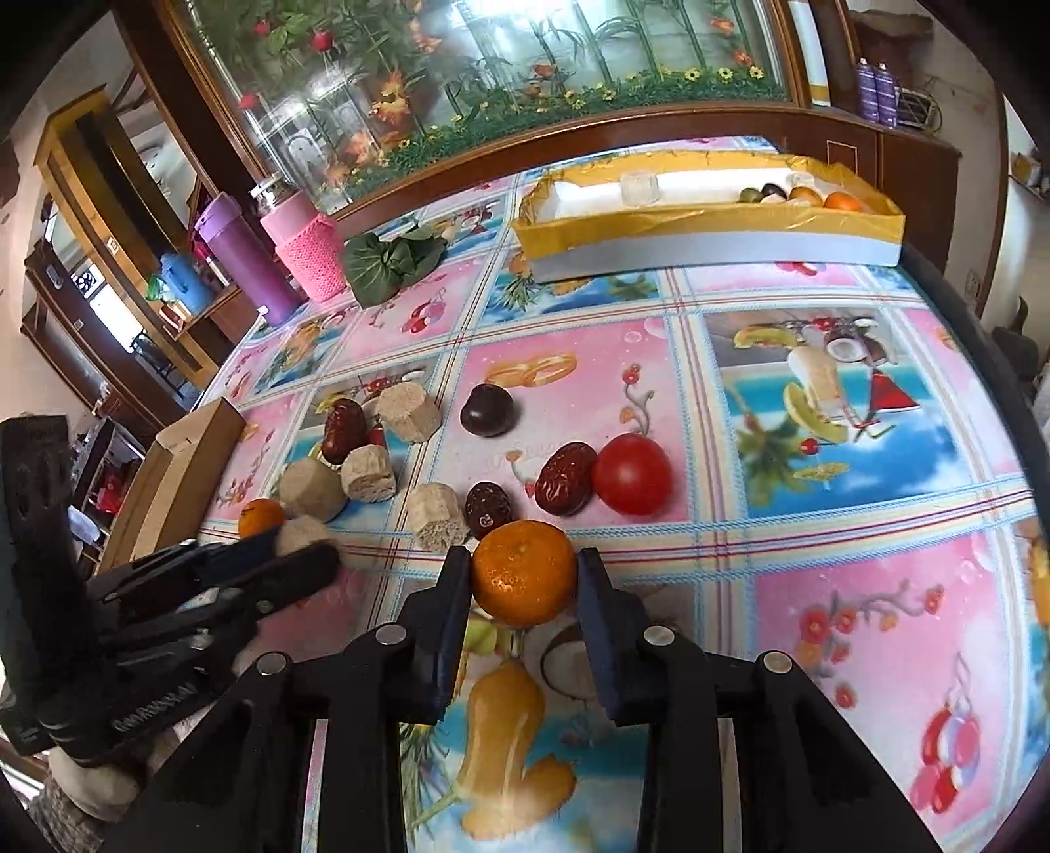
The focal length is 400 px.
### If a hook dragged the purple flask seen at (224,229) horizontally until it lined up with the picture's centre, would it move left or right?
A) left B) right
B)

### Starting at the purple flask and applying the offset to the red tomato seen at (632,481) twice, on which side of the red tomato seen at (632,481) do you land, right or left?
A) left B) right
B)

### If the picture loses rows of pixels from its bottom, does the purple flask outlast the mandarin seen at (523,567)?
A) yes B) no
A)

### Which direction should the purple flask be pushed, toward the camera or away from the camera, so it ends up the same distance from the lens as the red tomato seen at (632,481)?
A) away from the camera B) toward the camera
B)

